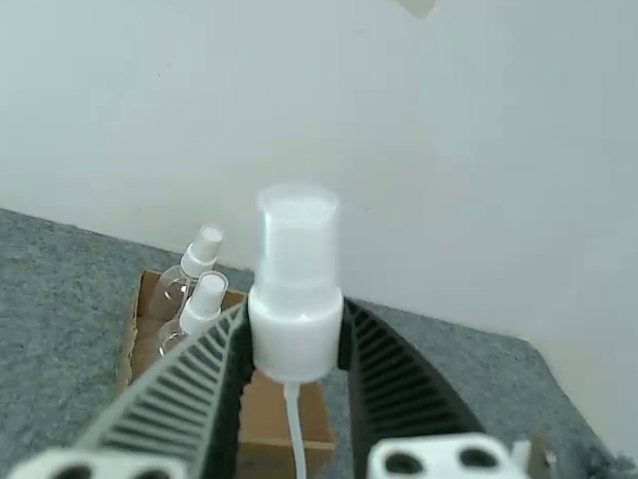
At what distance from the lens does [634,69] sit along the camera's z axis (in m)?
0.535

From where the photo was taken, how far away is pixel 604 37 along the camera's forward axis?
1.642ft

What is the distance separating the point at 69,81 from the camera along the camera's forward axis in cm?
41.0

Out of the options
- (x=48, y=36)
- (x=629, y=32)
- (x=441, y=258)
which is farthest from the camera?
(x=441, y=258)

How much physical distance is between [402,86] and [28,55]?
0.344 meters

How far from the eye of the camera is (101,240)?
49.6 centimetres

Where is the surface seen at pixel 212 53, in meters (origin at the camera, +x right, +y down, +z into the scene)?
(-0.097, -0.169, 0.425)

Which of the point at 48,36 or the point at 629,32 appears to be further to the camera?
the point at 629,32

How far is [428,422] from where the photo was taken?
8.3 centimetres

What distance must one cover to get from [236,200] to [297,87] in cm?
14.1

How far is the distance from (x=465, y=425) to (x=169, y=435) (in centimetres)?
5.1

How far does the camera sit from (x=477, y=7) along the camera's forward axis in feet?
1.484

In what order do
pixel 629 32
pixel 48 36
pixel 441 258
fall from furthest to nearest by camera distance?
pixel 441 258, pixel 629 32, pixel 48 36

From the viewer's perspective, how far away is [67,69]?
1.327 ft

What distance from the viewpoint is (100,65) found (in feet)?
1.342

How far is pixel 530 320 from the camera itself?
31.15 inches

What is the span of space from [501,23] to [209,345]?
1.579 feet

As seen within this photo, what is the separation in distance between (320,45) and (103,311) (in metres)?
0.317

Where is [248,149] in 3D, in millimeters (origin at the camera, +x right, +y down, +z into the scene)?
(-74, -95, 488)

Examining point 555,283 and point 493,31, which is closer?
point 493,31

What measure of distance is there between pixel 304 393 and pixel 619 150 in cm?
51.5

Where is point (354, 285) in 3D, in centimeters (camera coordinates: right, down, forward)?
(4.9, 6.3, 64.1)
